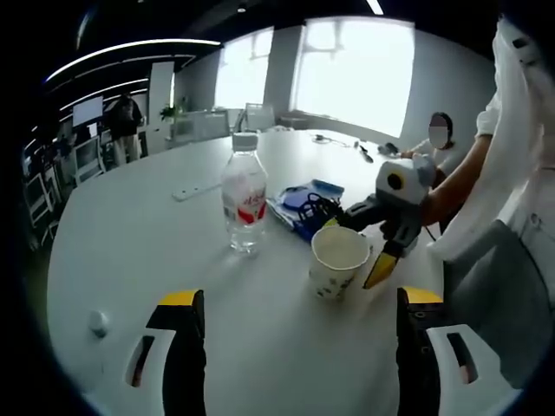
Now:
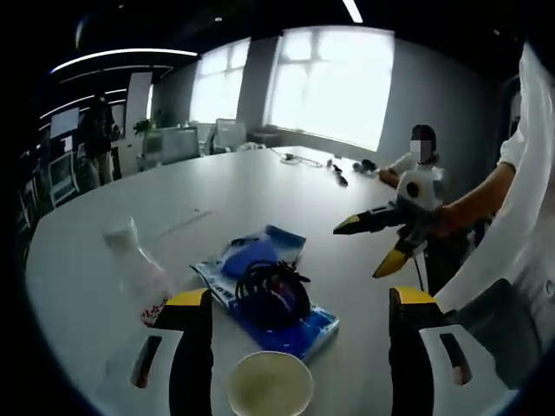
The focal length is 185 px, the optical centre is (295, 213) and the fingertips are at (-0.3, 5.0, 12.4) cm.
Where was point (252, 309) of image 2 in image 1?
[313, 224]
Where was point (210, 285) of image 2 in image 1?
[276, 210]
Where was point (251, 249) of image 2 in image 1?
[303, 193]
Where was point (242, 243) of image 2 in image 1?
[294, 190]
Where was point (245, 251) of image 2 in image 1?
[299, 194]
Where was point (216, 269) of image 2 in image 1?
[278, 203]
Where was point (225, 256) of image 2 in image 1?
[282, 197]
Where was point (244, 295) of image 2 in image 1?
[308, 217]
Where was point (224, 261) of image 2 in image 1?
[282, 199]
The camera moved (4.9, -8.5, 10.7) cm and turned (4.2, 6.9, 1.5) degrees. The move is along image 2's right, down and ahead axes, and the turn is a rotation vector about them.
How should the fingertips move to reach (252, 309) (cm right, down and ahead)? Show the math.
In image 1: (313, 224)
Lens distortion: too large to triangulate
Depth ≈ 21.9 cm
Right of the camera ≈ -5.8 cm
Down from the camera ≈ 12.8 cm
Offset = (right, down, depth) - fingertips = (-5.8, 12.8, 21.9) - (-0.3, 5.0, 12.4) = (-5.5, 7.8, 9.5) cm
Between the fingers? no
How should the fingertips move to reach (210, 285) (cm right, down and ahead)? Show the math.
In image 1: (276, 210)
Lens distortion: too large to triangulate
Depth ≈ 24.0 cm
Right of the camera ≈ -12.7 cm
Down from the camera ≈ 10.7 cm
Offset = (right, down, depth) - fingertips = (-12.7, 10.7, 24.0) - (-0.3, 5.0, 12.4) = (-12.4, 5.7, 11.6) cm
Between the fingers? no
